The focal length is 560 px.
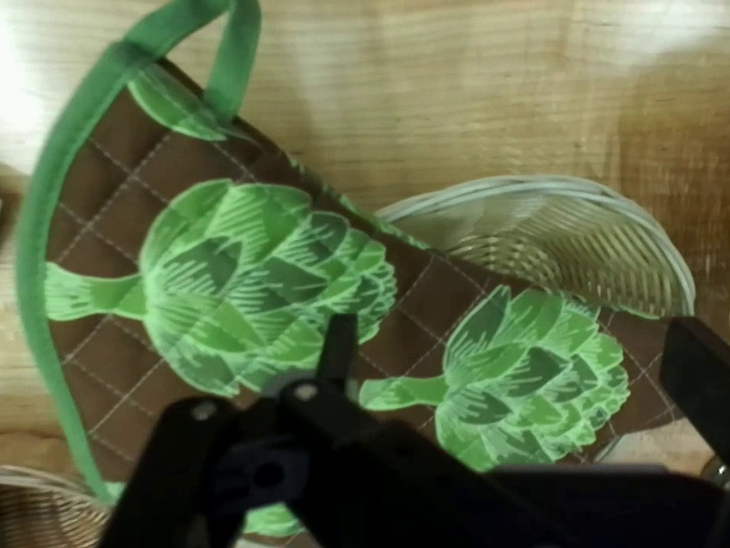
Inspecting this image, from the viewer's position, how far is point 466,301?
191mm

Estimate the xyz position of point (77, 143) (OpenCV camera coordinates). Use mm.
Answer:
(-77, -35, 157)

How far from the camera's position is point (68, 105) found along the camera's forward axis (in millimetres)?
156

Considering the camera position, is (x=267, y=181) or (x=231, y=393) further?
(x=231, y=393)

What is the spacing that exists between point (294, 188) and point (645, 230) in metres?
0.15

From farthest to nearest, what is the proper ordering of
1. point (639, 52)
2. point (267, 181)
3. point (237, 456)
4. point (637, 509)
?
1. point (639, 52)
2. point (267, 181)
3. point (237, 456)
4. point (637, 509)

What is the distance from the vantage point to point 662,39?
8.74 inches

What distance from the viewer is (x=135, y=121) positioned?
15.6cm

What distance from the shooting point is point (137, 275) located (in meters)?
0.17

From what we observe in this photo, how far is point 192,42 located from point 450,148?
11.1cm

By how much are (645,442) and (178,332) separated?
267 millimetres

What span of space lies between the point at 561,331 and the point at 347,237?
8.7 centimetres

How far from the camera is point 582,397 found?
8.16 inches

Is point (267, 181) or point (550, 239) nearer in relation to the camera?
point (267, 181)

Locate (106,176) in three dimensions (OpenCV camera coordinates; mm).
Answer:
(-71, -27, 161)

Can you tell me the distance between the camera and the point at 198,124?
160mm

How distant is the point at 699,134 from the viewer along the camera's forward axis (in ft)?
0.78

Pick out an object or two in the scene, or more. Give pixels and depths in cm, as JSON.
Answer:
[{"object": "pale basket", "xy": [590, 228], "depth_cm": 23.1}]
